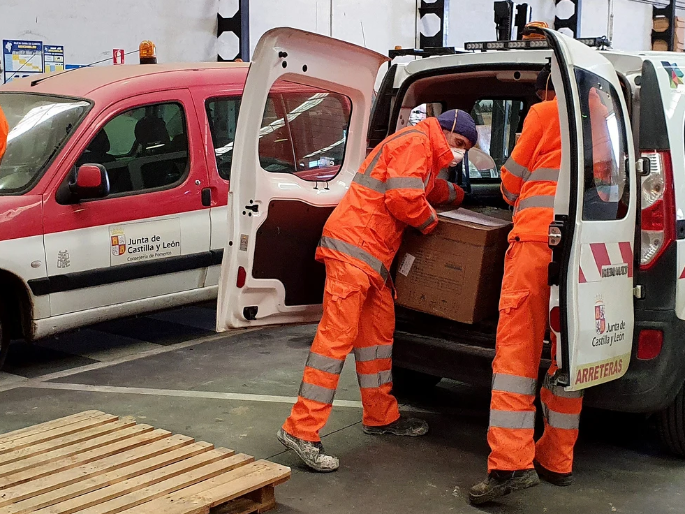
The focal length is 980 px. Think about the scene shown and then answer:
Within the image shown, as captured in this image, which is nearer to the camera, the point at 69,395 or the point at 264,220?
the point at 264,220

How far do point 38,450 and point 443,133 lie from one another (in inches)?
92.4

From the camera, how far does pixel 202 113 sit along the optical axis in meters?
6.54

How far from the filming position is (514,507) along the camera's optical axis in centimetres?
406

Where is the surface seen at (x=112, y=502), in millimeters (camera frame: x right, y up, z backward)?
(-858, -913, -3609)

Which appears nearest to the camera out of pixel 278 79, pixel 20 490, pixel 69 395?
pixel 20 490

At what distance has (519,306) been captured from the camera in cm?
404

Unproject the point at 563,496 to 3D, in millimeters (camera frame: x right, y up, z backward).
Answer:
(916, -1000, -4184)

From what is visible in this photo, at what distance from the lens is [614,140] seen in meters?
3.97

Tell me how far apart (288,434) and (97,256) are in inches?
81.3

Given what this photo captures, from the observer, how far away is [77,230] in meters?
5.74

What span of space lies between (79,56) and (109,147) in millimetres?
4422

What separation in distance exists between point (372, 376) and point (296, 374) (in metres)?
1.31

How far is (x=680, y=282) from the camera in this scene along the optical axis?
413 cm

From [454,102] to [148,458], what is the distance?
260cm

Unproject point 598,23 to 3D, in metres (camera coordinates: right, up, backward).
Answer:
(5.04, 4.61, -19.59)

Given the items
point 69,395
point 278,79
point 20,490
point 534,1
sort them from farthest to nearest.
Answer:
point 534,1, point 69,395, point 278,79, point 20,490

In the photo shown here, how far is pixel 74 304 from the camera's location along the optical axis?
5792mm

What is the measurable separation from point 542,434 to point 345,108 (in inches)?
76.2

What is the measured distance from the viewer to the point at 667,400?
4.20 m

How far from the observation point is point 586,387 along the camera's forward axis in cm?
389

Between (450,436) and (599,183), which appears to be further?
(450,436)

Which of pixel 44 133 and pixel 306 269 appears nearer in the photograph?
pixel 306 269
